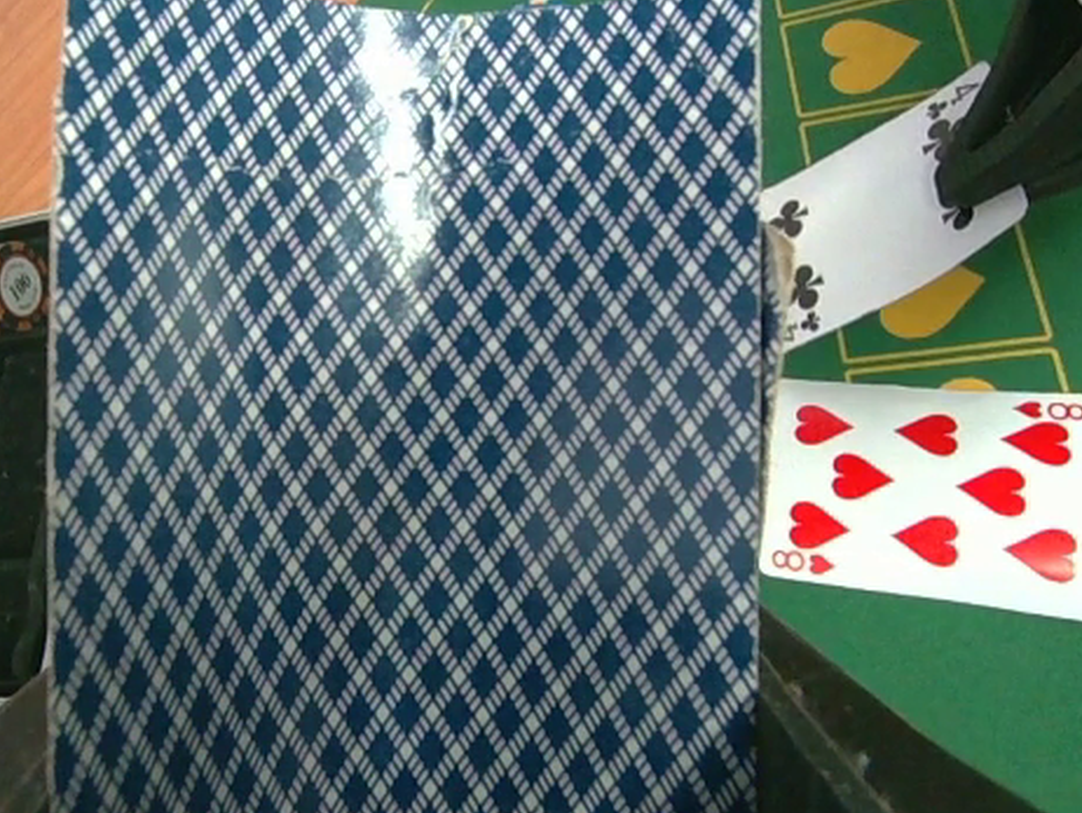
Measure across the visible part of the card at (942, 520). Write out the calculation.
Actual size ≈ 5.8 cm
Endpoints: (939, 597), (949, 392)
Size in the image = √((949 − 939)² + (597 − 392)²) = 205 px
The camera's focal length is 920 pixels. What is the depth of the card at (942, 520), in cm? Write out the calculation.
Depth = focal length × actual size ÷ size in the image = 920 × 5.8 ÷ 205 = 26.0 cm
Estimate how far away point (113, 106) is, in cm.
6.7
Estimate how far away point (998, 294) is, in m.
0.268
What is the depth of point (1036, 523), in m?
0.236
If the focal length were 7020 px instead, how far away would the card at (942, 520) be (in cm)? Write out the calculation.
Depth = focal length × actual size ÷ size in the image = 7020 × 5.8 ÷ 205 = 198.6 cm
